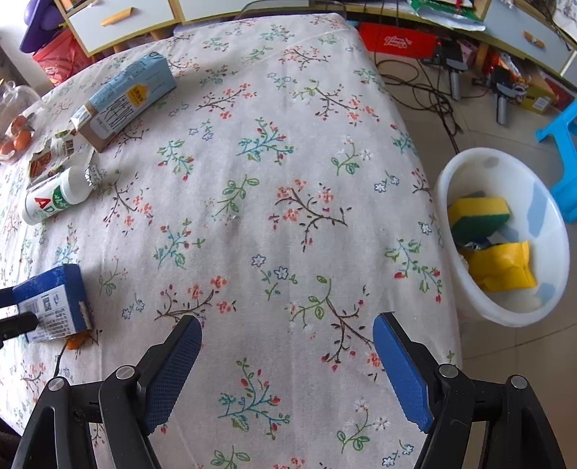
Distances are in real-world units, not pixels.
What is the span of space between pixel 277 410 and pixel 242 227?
13.3cm

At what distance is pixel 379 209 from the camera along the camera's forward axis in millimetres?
187

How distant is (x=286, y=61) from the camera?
0.255 metres

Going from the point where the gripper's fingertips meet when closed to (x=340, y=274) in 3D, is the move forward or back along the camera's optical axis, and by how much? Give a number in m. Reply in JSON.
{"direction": "forward", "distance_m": 0.043}

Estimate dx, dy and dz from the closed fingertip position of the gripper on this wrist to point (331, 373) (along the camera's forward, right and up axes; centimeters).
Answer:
(2.1, 2.7, -4.9)

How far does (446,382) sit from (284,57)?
1.125 feet

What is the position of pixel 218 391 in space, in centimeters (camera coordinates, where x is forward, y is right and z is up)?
(14.9, -4.8, -10.2)

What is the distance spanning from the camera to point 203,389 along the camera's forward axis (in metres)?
0.149

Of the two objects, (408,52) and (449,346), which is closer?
(449,346)

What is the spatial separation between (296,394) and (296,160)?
0.178m

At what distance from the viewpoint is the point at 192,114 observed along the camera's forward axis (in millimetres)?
234

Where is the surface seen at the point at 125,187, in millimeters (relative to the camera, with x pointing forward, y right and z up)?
(210, -160, 54)

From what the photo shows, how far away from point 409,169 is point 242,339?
0.190 meters

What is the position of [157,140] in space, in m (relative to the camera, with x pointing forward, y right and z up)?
(0.226, -0.137, 0.106)

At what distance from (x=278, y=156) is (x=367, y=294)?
0.131 metres

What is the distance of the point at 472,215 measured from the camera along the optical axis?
0.250 m

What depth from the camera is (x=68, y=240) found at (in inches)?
7.71

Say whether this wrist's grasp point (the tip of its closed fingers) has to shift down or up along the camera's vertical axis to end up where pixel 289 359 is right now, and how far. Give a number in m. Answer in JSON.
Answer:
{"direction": "down", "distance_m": 0.040}

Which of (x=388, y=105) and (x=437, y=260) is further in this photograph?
(x=388, y=105)

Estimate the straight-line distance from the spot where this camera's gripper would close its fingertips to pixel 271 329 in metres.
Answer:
0.041

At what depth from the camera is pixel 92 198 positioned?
208 millimetres

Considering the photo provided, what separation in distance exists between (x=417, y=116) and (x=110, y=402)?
795 mm

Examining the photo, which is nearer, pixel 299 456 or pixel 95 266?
pixel 299 456

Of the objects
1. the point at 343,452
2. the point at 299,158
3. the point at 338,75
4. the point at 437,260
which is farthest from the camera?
the point at 338,75

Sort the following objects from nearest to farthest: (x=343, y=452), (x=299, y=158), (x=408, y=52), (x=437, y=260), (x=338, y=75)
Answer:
(x=343, y=452) → (x=437, y=260) → (x=299, y=158) → (x=338, y=75) → (x=408, y=52)

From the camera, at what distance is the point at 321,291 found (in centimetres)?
16.9

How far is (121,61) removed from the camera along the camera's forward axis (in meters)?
0.297
